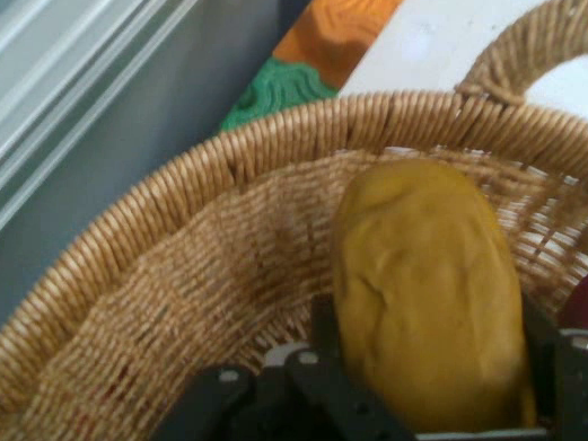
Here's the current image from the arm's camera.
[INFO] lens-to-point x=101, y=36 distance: 42 centimeters.
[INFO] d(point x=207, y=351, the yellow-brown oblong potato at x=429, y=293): 12 centimeters.
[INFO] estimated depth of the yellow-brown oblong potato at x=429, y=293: 16 centimeters.
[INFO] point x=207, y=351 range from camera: 25 centimeters.
